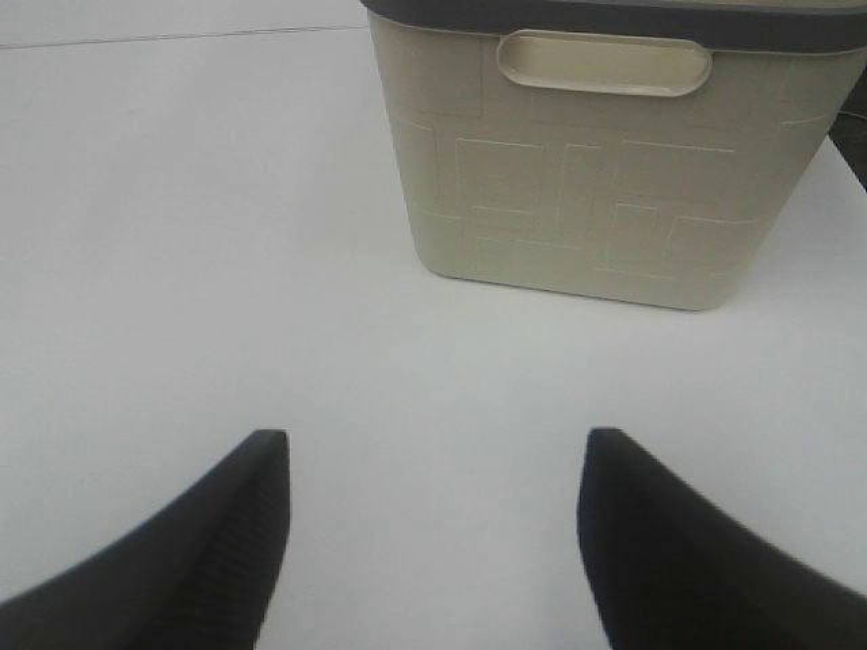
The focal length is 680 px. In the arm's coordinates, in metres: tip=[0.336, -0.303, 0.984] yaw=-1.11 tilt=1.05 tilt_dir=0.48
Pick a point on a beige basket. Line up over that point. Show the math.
Beige basket: pixel (596, 163)
Spot straight below the gripper: below the picture
Error right in the picture ≈ 0.085 m
Error up in the picture ≈ 0.226 m
Picture right, in the arm's axes = (cos(yaw), sin(yaw)) = (cos(-1.11), sin(-1.11)) = (0.445, -0.896)
Picture up, in the arm's axes = (-sin(yaw), cos(yaw)) = (0.896, 0.445)
Move = error right × picture right + error up × picture up = 0.085 × (0.445, -0.896) + 0.226 × (0.896, 0.445) = (0.240, 0.024) m
Goal = tip + move = (0.336, -0.303) + (0.240, 0.024) = (0.576, -0.279) m
Distance to move = √(0.240² + 0.024²) = 0.241 m
Already lined up (within 0.02 m)? 0.241 ≥ 0.02, so no
